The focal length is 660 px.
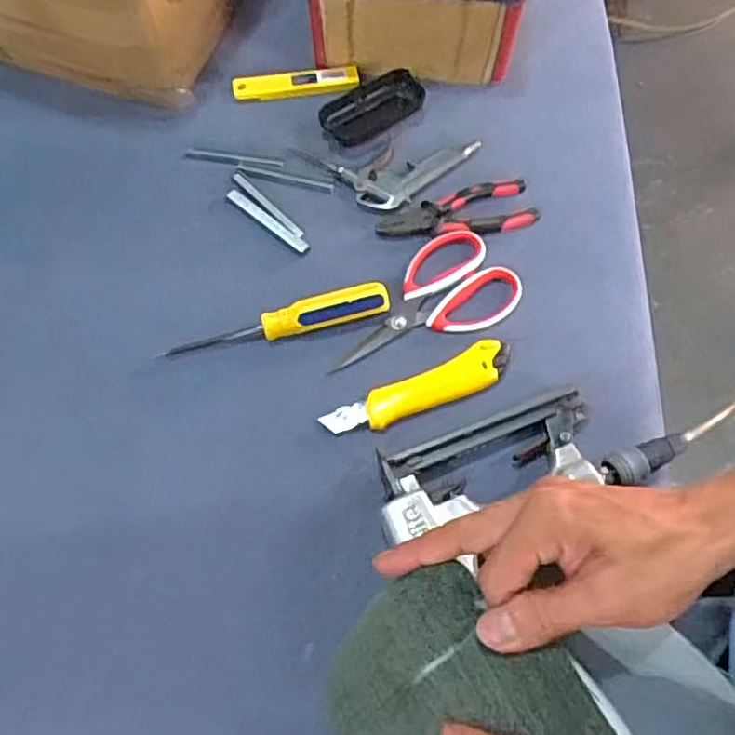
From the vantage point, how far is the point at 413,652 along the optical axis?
0.344 metres

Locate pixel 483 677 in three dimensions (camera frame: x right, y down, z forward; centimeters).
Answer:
(5.5, 14.8, 31.3)

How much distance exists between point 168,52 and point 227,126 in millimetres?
88

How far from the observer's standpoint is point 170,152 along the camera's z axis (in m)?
0.678

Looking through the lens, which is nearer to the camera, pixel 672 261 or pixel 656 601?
pixel 656 601

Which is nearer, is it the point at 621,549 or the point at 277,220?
the point at 621,549

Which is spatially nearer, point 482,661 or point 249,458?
point 482,661

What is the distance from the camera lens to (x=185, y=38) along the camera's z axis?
67.8cm

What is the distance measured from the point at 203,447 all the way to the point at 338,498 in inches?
4.73

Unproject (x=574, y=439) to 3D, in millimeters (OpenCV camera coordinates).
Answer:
(169, 59, 537)

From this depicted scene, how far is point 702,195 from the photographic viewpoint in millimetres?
1599

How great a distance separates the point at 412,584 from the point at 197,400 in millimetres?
286

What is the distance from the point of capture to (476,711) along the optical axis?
315mm

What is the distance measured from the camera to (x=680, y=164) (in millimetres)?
1627

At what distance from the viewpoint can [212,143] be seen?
683mm

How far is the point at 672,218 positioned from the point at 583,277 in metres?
1.115

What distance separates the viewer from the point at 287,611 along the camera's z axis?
0.496 m

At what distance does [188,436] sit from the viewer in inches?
21.58

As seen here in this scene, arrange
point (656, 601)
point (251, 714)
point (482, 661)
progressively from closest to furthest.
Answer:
point (656, 601) < point (482, 661) < point (251, 714)

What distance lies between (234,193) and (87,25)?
0.689 ft

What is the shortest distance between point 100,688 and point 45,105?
0.612 meters

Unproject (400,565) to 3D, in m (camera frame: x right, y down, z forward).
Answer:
(0.017, 0.104, 0.345)

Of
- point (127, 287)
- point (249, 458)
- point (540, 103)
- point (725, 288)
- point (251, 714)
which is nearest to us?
point (251, 714)
